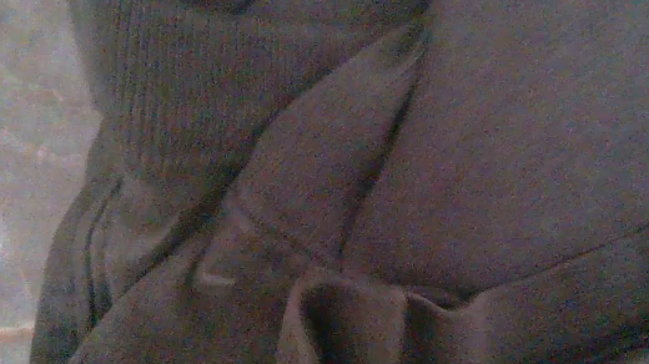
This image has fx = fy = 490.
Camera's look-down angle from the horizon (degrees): 84
